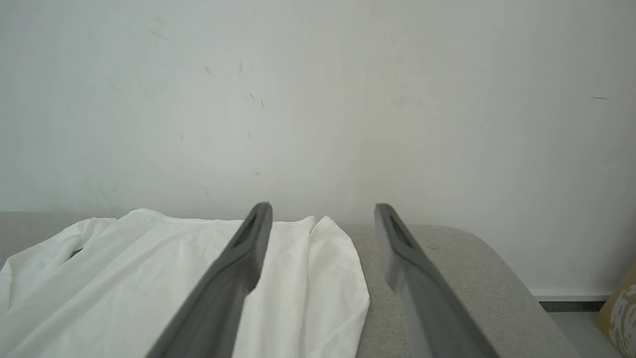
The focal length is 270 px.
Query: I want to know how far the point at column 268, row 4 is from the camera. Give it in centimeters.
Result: 44.9 centimeters
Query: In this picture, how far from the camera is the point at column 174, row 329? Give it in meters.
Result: 0.061 meters
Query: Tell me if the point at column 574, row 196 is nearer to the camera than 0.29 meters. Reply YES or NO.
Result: NO
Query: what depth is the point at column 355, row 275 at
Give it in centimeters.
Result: 36.3 centimeters
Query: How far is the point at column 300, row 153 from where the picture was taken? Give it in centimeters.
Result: 56.8 centimeters
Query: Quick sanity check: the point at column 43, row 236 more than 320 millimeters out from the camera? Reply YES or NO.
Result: YES
